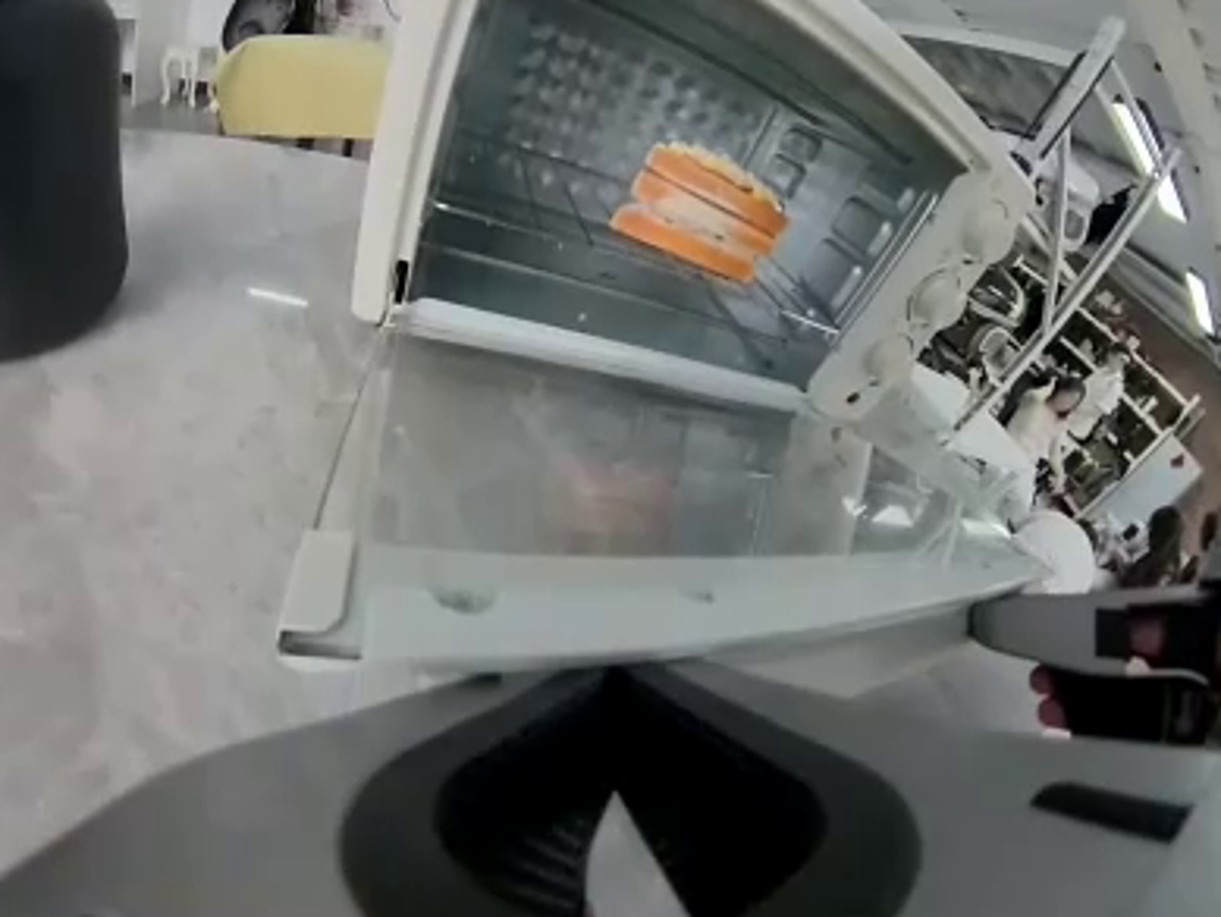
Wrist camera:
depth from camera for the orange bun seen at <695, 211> Approximately 29.3 cm.
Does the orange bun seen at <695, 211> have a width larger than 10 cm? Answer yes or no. No.
